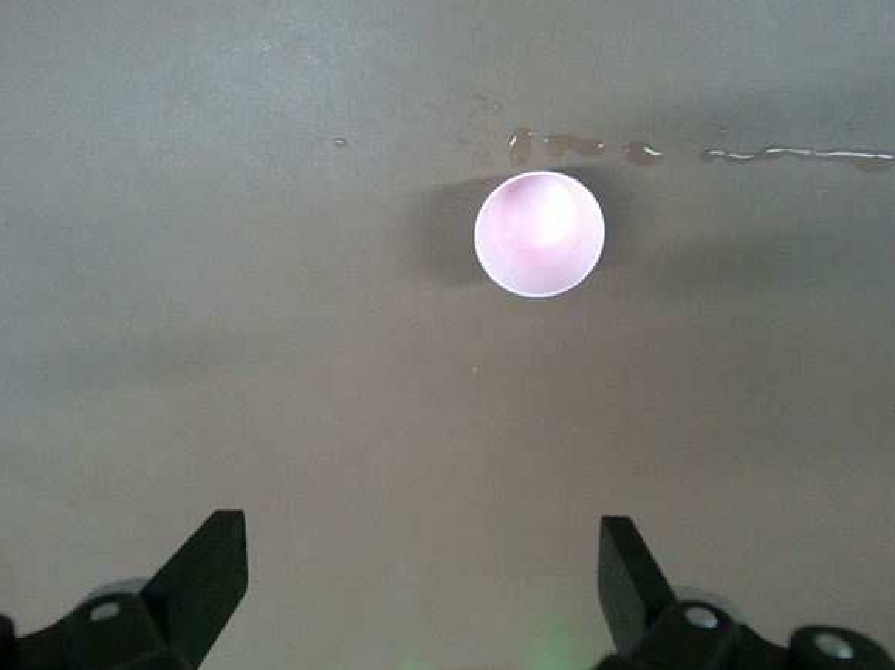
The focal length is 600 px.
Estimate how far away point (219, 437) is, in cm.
51.8
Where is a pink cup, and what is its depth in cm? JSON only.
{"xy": [541, 223], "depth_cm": 42.9}
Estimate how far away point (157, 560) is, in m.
0.571
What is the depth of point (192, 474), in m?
0.533
